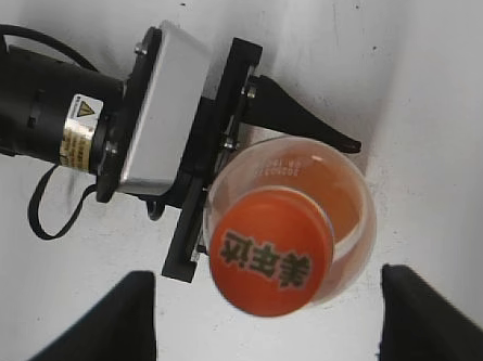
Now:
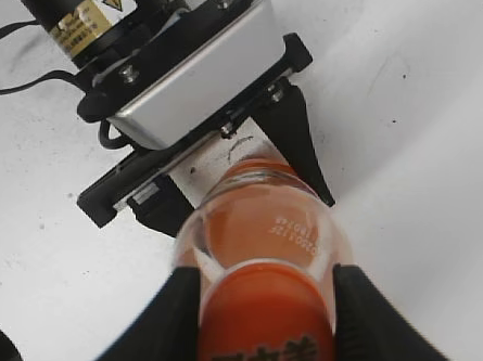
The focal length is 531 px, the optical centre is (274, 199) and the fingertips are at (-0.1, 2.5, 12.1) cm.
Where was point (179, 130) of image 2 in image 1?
[172, 164]
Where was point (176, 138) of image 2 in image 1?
[175, 171]
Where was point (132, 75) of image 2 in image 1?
[114, 147]
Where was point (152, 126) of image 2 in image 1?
[148, 173]
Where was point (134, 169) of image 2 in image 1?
[185, 220]
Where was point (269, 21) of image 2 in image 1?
[183, 39]
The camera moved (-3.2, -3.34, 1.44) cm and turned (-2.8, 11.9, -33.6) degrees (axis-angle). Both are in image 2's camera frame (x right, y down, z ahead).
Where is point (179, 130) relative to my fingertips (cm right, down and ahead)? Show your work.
In image 1: (172, 164)
Lens distortion: small
With the camera's turn undone = (172, 164) rotated by (2.8, -11.9, 33.6) degrees = (104, 50)
Shift in y = 50 - 130 = -80 px
Pixels from centre = 50 - 199 = -149 px
Depth = (focal length * move down - pixels from centre * move ahead) / shift = (531 * (-3.34) - (-149) * 1.44) / (-80) = (-1773.54 - (-214.56)) / (-80) = -1558.98 / (-80) = 19.5 cm
Right of the camera = (x - centre x) * depth / focal length = (179 - 274) * 19.5 / 531 = -3.5 cm
Down from the camera = (y - centre y) * depth / focal length = (130 - 199) * 19.5 / 531 = -2.5 cm
Offset = (right, down, depth) - fingertips = (-3.5, -2.5, 19.5) - (-0.1, 2.5, 12.1) = (-3.4, -5.0, 7.4) cm
Between the fingers? no
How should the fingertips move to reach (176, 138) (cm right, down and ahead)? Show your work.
In image 1: (175, 171)
Lens distortion: small
With the camera's turn undone = (175, 171) rotated by (2.8, -11.9, 33.6) degrees = (103, 58)
Shift in y = 58 - 138 = -80 px
Pixels from centre = 58 - 199 = -141 px
Depth = (focal length * move down - pixels from centre * move ahead) / shift = (531 * (-3.34) - (-141) * 1.44) / (-80) = (-1773.54 - (-203.04)) / (-80) = -1570.5 / (-80) = 19.6 cm
Right of the camera = (x - centre x) * depth / focal length = (176 - 274) * 19.6 / 531 = -3.6 cm
Down from the camera = (y - centre y) * depth / focal length = (138 - 199) * 19.6 / 531 = -2.3 cm
Offset = (right, down, depth) - fingertips = (-3.6, -2.3, 19.6) - (-0.1, 2.5, 12.1) = (-3.5, -4.8, 7.5) cm
Between the fingers? no
